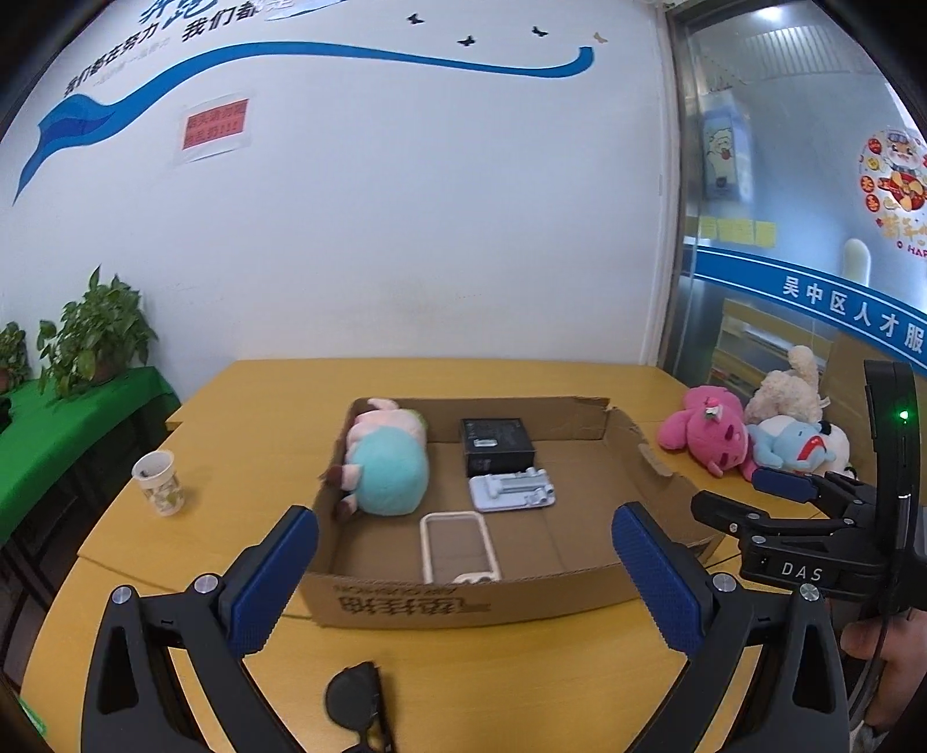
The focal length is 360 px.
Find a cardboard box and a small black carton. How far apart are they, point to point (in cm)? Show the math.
Cardboard box: at (558, 560), depth ≈ 36.6 cm
Small black carton: at (497, 445), depth ≈ 50.0 cm
Gap in the image plane ≈ 13.2 cm
Depth gap = 50.0 - 36.6 = 13.4 cm
Total distance = sqrt(gap in the image plane^2 + depth gap^2) = sqrt(13.2^2 + 13.4^2) = 18.8 cm
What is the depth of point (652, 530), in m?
0.085
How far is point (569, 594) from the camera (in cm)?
27.6
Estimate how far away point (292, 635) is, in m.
0.255
